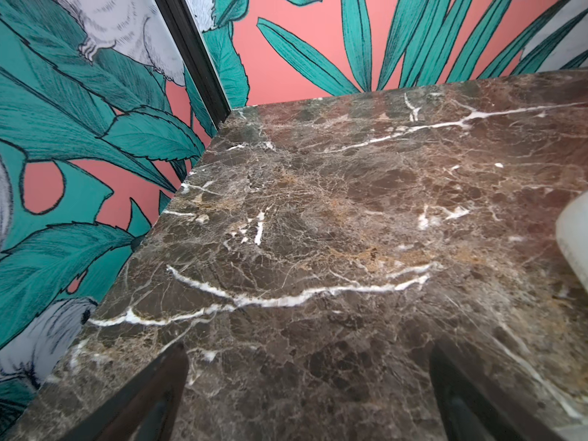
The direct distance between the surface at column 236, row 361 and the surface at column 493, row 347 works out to 16.1 centimetres.
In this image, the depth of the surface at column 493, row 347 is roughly 14.1 centimetres.
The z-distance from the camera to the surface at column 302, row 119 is 35.9 centimetres.
